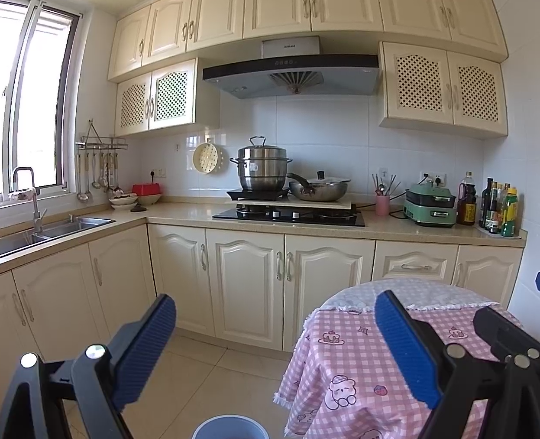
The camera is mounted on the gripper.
what is distance of the table seen at column 358, row 366 to the camera
=> I'd estimate 41.8 cm.
If you measured from the camera, would pixel column 446, row 366 or pixel column 265, row 121 be closer?
=> That's pixel column 446, row 366.
Which one is closer to the lens, pixel column 350, row 254 or pixel column 62, row 207, in this image?
=> Pixel column 350, row 254 is closer.
how far away is pixel column 91, row 297 from the camera in this shot
=> About 103.2 cm from the camera.
Give me the depth of pixel column 386, row 58.
=> Depth: 113.3 cm.
If you stretched a string from pixel column 192, row 271 straight to the table seen at column 358, row 366, how long would it be?
=> Just about 115.3 cm.
Is pixel column 192, row 271 less than 200 cm away from where the picture was taken? Reply YES or NO.
=> YES
